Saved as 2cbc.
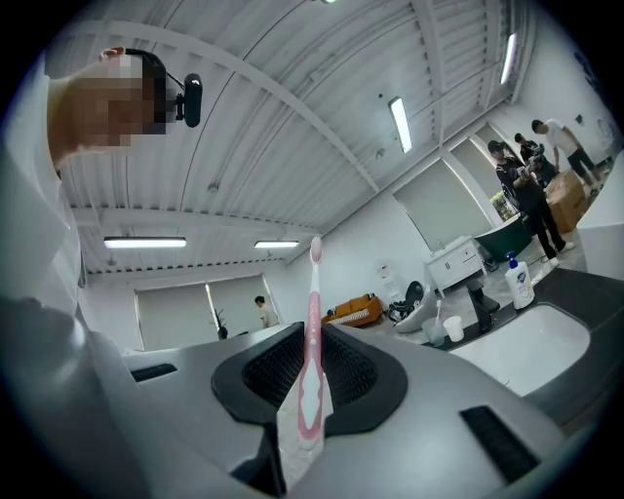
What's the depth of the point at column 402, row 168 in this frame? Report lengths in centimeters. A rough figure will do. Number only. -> 284
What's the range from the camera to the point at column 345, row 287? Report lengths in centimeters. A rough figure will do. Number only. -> 401
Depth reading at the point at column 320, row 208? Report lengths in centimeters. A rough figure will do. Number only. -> 333
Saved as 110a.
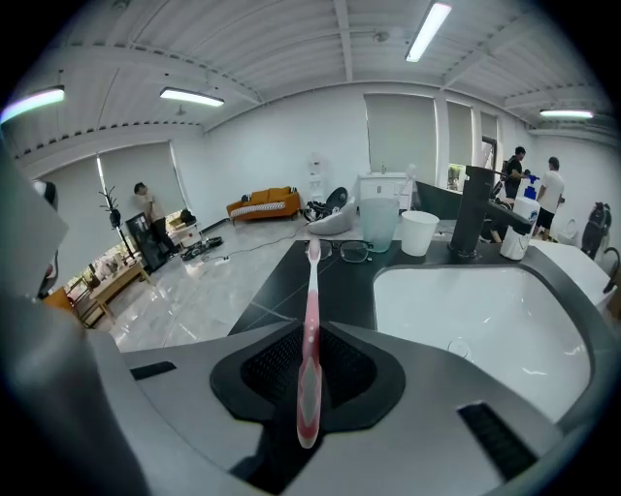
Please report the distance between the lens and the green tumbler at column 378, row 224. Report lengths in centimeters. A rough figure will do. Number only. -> 26
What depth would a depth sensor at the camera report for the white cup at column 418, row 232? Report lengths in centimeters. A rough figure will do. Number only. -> 23
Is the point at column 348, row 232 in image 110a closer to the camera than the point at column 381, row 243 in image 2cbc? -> Yes
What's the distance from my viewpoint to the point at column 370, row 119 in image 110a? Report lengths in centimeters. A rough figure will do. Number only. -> 225
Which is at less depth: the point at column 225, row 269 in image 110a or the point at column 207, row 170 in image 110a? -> point at column 225, row 269 in image 110a
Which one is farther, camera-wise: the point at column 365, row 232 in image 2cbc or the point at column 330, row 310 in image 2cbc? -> point at column 330, row 310 in image 2cbc
